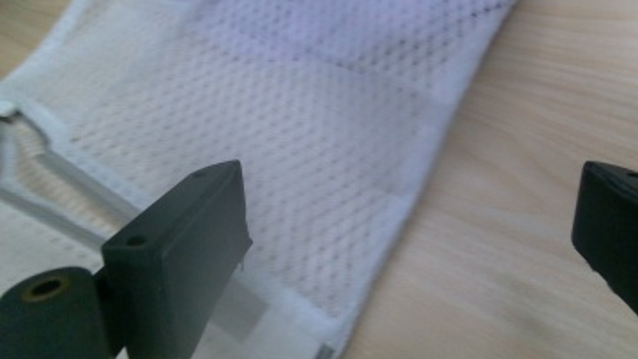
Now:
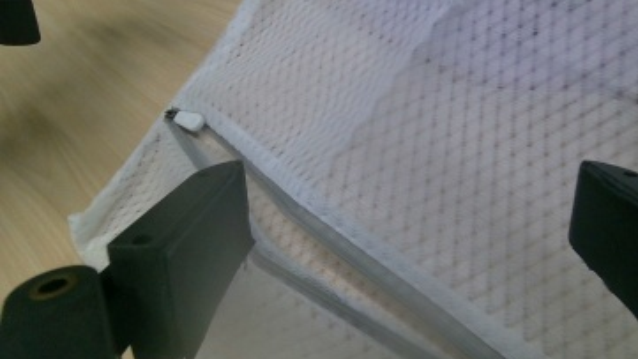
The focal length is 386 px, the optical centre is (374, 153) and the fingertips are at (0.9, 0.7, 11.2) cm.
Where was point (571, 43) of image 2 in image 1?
[300, 25]
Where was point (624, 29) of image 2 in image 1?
[332, 13]
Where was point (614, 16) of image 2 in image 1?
[327, 4]
